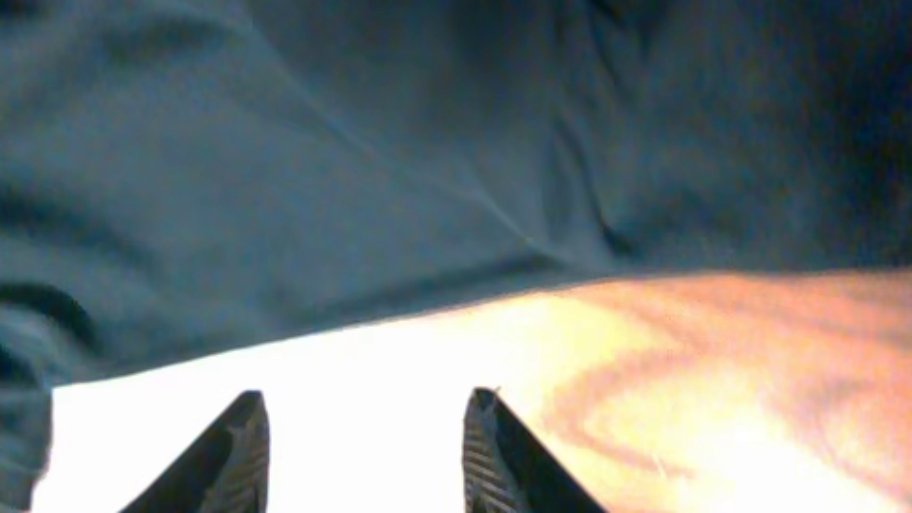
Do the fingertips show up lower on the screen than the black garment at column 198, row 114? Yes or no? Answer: Yes
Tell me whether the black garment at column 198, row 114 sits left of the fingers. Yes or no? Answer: Yes
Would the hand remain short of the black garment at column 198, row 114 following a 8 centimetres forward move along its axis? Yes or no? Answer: Yes
